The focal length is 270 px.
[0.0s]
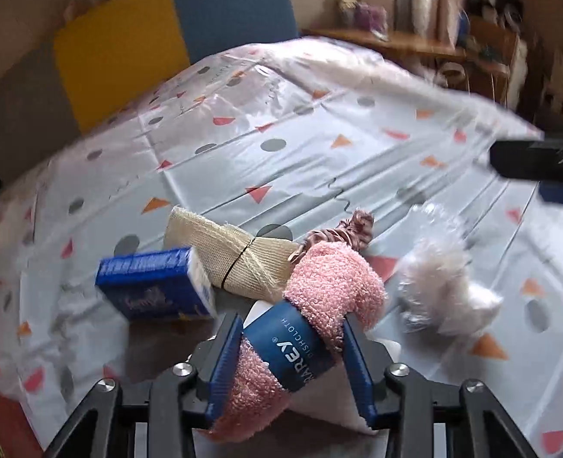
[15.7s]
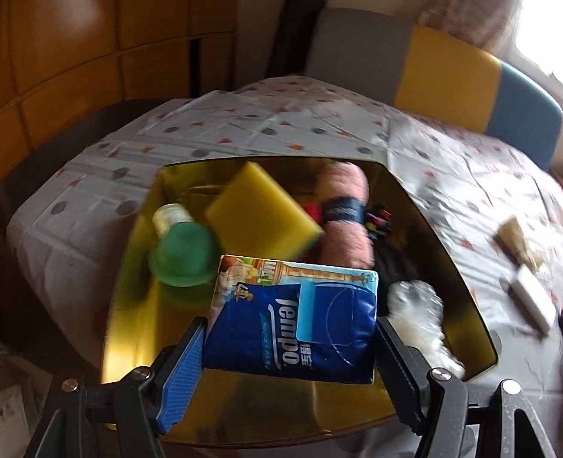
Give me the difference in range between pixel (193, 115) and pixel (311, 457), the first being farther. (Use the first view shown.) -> 307 mm.
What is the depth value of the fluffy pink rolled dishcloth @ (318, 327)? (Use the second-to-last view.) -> The fluffy pink rolled dishcloth @ (318, 327) sits about 107 mm away.
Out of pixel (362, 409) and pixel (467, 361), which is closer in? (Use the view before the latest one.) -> Pretty sure it's pixel (362, 409).
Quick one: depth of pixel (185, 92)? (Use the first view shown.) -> Somewhere near 506 mm.
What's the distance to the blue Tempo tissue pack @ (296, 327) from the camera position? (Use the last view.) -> Looks like 94 mm.
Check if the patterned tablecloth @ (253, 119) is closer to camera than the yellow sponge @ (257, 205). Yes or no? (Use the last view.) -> No
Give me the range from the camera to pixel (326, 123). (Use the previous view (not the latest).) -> It's roughly 336 mm from the lens.
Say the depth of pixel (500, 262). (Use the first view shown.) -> It's 178 mm away.
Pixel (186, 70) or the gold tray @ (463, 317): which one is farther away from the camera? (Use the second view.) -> It's pixel (186, 70).
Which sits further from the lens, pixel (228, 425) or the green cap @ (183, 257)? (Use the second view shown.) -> The green cap @ (183, 257) sits farther back.
